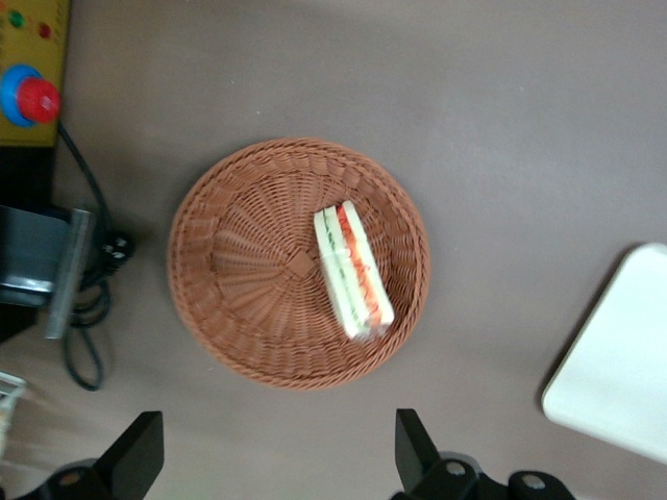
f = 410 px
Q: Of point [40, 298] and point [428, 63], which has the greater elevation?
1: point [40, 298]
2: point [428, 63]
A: 1: point [40, 298]
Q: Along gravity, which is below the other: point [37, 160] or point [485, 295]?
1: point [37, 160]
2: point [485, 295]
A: 2: point [485, 295]
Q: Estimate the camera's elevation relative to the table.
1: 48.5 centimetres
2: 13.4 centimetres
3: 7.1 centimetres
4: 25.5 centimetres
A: 1: 48.5 centimetres
